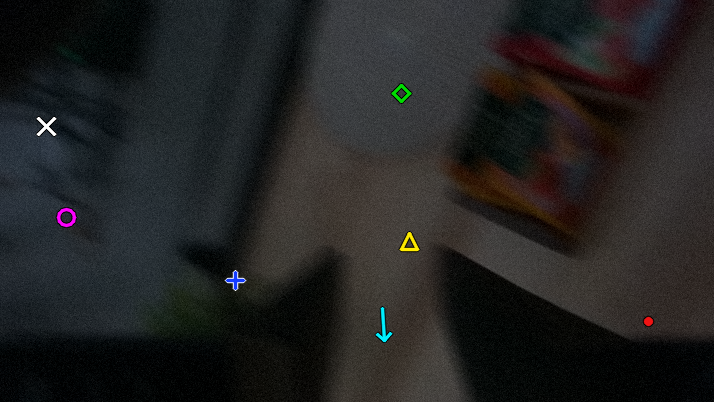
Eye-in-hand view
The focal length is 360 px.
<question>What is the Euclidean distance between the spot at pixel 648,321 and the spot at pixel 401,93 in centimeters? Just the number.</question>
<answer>22.4</answer>
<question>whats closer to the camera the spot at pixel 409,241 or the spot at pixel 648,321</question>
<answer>spot at pixel 648,321</answer>
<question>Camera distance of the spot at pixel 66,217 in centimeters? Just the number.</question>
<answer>286.2</answer>
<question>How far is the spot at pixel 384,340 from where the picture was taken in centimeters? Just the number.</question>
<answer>31.0</answer>
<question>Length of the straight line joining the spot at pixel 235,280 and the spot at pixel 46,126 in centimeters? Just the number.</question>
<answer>324.2</answer>
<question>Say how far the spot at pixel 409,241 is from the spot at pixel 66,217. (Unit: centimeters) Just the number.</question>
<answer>350.2</answer>
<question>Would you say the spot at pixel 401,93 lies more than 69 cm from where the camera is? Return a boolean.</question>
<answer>false</answer>
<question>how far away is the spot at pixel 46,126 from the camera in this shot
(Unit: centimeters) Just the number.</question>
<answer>269.4</answer>
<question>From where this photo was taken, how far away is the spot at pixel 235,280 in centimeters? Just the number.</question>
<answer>42.1</answer>
